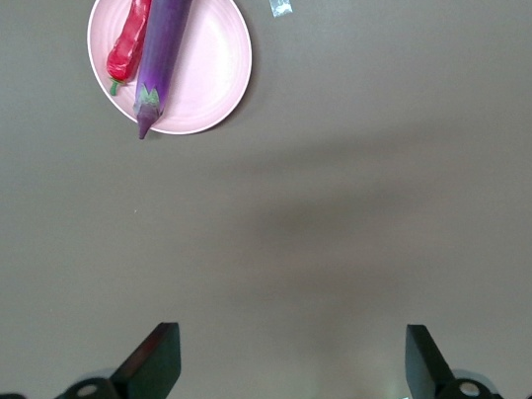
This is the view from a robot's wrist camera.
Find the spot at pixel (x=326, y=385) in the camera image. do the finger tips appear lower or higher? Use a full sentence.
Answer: In the camera image, the finger tips appear higher than the spot at pixel (x=326, y=385).
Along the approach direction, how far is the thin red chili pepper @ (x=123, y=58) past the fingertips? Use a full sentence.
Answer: The fingertips would come level with the thin red chili pepper @ (x=123, y=58) after a forward move of 31.6 cm.
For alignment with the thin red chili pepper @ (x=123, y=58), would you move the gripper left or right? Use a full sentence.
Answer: Aligning the TCP with the thin red chili pepper @ (x=123, y=58) requires a shift to the left.
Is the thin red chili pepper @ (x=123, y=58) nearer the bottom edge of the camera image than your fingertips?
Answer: No.
